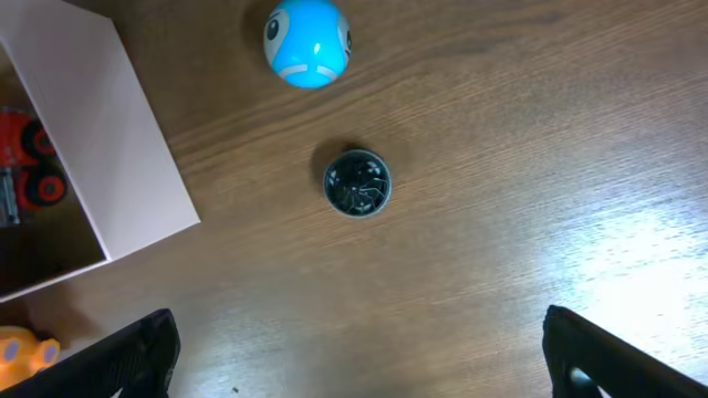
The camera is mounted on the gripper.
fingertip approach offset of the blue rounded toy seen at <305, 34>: 174 mm
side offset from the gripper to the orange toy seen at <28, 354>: 329 mm to the left
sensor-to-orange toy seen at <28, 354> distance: 362 mm
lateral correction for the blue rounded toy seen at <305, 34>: 29 mm to the left
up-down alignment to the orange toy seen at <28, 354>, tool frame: 224 mm down
